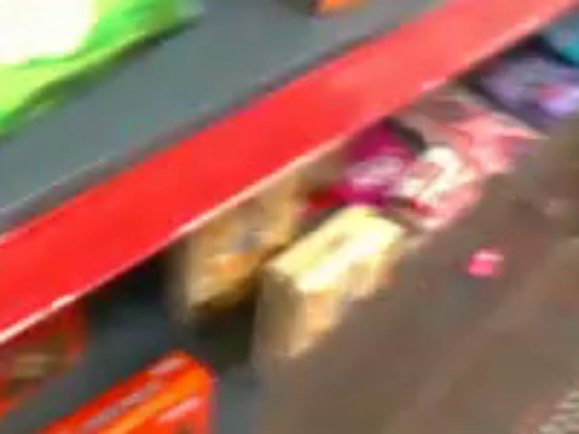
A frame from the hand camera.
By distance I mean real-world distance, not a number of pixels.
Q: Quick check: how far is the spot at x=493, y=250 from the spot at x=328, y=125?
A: about 10.9 cm
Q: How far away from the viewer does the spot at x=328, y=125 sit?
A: about 50.2 cm
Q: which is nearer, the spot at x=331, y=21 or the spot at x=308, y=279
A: the spot at x=331, y=21
